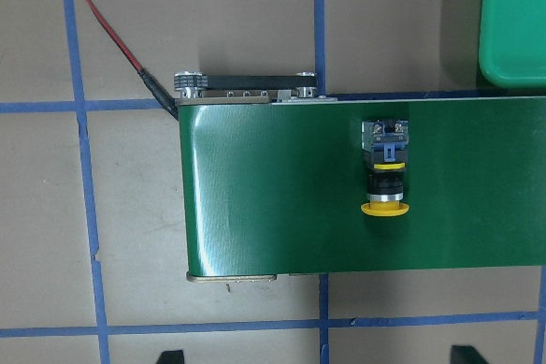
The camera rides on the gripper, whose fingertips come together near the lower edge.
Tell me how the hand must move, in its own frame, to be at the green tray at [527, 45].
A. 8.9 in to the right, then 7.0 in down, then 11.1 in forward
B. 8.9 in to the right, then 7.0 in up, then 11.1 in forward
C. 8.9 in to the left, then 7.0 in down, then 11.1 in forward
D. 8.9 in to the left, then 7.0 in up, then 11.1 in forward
B.

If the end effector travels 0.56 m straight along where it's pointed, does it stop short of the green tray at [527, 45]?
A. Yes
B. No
B.

